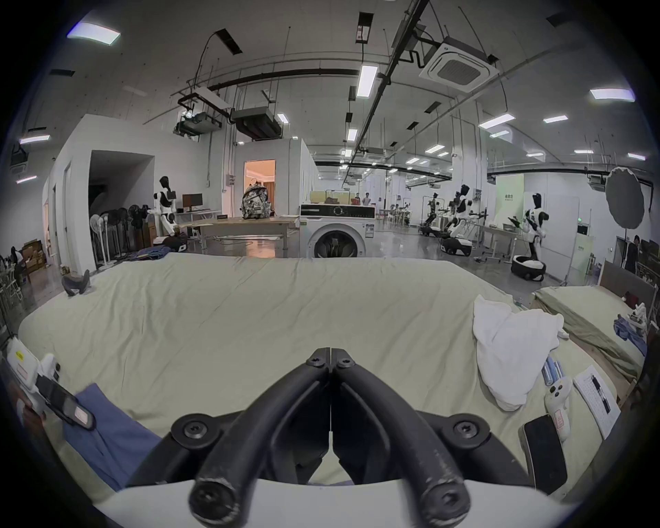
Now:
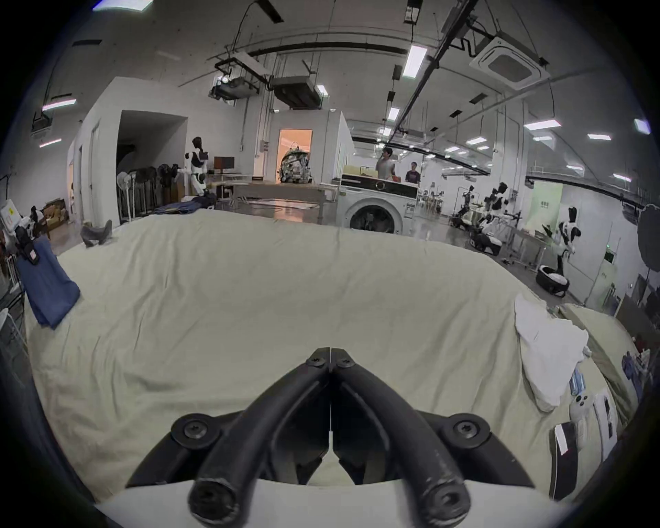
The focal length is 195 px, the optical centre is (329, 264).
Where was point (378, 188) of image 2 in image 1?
[336, 214]
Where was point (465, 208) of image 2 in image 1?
[432, 216]
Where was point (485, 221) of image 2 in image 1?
[452, 225]
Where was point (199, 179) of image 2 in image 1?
[169, 219]
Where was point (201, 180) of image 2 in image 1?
[171, 220]
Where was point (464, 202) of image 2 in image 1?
[430, 210]
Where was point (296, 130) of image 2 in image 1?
[259, 161]
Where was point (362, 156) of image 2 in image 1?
[328, 180]
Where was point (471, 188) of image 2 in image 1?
[435, 195]
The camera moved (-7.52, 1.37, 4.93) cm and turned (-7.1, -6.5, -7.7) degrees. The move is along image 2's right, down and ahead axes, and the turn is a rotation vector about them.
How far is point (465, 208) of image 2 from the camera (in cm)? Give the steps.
In image 1: (432, 216)
Lens distortion: too large to triangulate
Depth by eye ≈ 531.9 cm
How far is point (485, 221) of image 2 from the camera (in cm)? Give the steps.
In image 1: (452, 225)
Lens distortion: too large to triangulate
Depth by eye ≈ 337.6 cm
